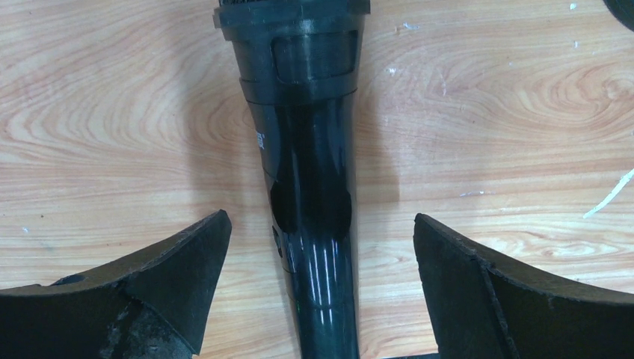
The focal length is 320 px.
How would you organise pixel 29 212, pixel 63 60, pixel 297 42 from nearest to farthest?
pixel 297 42
pixel 63 60
pixel 29 212

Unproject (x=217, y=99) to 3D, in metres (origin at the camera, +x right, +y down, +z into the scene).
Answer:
(-0.046, -0.036, 0.140)

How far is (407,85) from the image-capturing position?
0.14 m

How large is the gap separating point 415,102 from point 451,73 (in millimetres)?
19

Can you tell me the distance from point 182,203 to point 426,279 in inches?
4.67

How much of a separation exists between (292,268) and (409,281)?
84 millimetres

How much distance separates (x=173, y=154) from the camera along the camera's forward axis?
5.85 inches

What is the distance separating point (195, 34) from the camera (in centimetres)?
12.9

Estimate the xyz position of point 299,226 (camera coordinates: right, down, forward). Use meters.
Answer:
(-0.009, 0.017, 0.125)

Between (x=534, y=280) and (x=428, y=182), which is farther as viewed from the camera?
(x=428, y=182)

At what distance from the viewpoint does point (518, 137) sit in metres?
0.16

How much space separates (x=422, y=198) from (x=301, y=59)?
10.2 cm

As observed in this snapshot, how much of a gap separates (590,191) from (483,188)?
0.06 m

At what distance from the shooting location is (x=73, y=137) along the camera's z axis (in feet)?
0.47

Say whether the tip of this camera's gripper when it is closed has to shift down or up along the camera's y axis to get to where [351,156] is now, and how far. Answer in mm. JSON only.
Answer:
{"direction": "up", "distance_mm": 27}

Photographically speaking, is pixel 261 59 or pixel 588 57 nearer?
pixel 261 59

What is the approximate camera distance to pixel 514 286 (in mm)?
73

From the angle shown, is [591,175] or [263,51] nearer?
[263,51]

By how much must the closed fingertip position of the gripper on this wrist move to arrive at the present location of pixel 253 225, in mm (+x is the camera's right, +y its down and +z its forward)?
(-34, 5, 17)

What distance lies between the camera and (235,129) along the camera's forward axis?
146mm

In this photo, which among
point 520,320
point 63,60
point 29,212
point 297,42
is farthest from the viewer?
point 29,212

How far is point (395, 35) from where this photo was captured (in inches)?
5.28

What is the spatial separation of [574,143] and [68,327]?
0.20 m

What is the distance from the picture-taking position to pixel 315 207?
0.12 m

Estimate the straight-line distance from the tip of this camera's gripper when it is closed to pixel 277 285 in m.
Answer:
0.06

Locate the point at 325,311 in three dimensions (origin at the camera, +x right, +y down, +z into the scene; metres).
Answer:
(0.001, 0.057, 0.143)

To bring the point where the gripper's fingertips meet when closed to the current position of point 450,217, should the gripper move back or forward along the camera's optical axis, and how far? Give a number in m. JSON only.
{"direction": "forward", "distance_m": 0.023}
